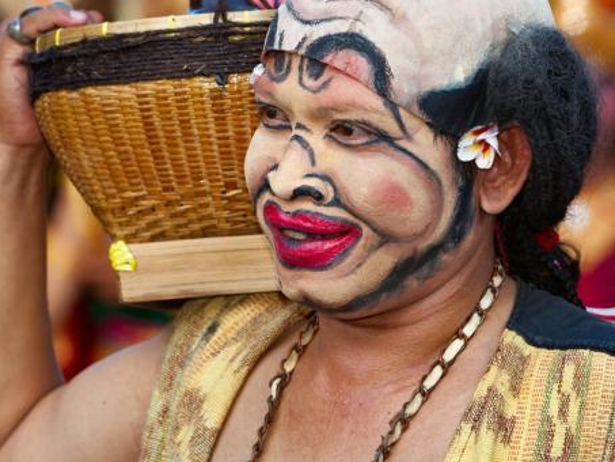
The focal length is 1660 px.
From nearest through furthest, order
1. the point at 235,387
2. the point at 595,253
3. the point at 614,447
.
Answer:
the point at 614,447, the point at 235,387, the point at 595,253

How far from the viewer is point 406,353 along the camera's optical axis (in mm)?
2368

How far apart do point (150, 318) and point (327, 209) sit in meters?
4.30

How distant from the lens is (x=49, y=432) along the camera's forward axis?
2702 millimetres

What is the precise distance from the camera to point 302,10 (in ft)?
7.36

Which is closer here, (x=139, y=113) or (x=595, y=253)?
(x=139, y=113)

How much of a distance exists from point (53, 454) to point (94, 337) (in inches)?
158

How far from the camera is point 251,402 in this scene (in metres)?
2.53

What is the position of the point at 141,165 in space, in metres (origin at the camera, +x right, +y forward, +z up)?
(-0.25, 2.48, 0.10)

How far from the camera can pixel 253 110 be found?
244 cm

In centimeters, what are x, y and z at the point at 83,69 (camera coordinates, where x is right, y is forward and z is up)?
(-33, 245, 24)

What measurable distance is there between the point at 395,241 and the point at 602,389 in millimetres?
329

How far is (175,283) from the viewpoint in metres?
2.57

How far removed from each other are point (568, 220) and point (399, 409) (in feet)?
1.28

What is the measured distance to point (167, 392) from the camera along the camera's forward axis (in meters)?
2.59

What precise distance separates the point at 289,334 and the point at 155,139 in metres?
0.39

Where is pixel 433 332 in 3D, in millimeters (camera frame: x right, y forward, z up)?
(178, 2355, -142)

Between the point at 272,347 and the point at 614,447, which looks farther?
the point at 272,347

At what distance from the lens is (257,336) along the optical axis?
2.58m

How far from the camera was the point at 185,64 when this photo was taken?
7.86 feet

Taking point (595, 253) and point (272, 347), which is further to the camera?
point (595, 253)

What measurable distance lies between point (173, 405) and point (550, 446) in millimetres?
656

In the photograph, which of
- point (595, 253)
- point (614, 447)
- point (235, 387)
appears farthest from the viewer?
point (595, 253)
